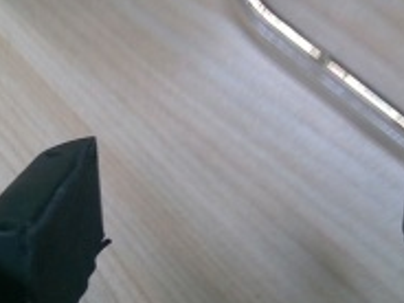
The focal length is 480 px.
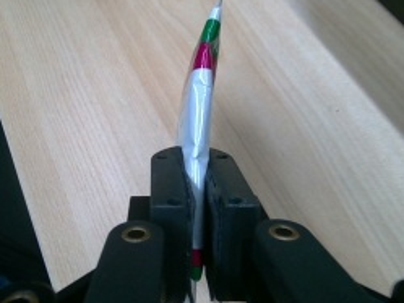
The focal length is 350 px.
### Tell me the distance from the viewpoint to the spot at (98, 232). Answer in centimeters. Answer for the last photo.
16.3 cm

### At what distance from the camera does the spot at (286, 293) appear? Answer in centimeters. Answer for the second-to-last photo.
12.6 cm

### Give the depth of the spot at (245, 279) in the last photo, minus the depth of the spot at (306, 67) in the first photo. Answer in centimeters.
-6.9 cm

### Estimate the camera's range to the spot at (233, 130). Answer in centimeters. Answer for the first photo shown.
14.2 cm

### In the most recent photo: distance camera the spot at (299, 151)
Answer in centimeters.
16.2 cm

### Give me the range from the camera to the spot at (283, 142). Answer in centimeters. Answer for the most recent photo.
16.5 cm

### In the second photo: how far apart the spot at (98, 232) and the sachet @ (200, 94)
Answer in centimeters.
9.8 cm

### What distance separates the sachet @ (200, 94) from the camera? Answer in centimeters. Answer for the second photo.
9.7 cm

